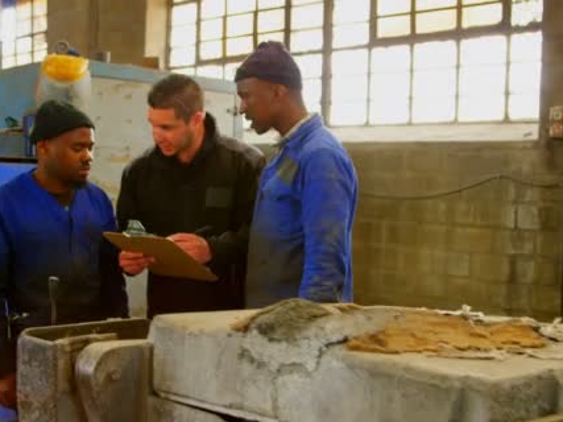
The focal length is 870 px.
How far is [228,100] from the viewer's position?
522 centimetres

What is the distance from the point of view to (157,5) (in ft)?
24.5

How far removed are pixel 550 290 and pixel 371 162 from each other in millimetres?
1413

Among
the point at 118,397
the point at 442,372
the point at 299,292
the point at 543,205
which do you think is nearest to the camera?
the point at 442,372

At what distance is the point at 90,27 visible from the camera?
7778 mm

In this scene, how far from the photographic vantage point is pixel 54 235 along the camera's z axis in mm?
2715

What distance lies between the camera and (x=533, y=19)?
17.1 ft

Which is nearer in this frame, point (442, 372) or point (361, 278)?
point (442, 372)

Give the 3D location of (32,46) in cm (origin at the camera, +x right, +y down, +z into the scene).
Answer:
(-255, -168, 884)

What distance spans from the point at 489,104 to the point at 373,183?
86 cm

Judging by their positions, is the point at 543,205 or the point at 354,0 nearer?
the point at 543,205

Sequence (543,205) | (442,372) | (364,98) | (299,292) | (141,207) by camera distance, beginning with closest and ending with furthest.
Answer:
1. (442,372)
2. (299,292)
3. (141,207)
4. (543,205)
5. (364,98)

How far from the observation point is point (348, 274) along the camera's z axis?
2.41 meters

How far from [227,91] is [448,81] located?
1444 mm

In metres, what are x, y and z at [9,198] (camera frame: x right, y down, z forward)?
(-0.85, -0.04, 2.70)

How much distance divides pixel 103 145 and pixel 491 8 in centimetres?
255

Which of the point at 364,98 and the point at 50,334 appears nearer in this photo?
the point at 50,334

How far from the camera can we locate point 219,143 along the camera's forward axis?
3079 mm

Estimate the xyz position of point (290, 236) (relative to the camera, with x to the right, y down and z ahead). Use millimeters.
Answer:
(26, 72, 2441)

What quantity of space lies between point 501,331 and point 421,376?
341mm

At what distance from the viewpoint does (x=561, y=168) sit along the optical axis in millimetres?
4745

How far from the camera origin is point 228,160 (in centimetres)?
306

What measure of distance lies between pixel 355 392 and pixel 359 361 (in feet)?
0.14
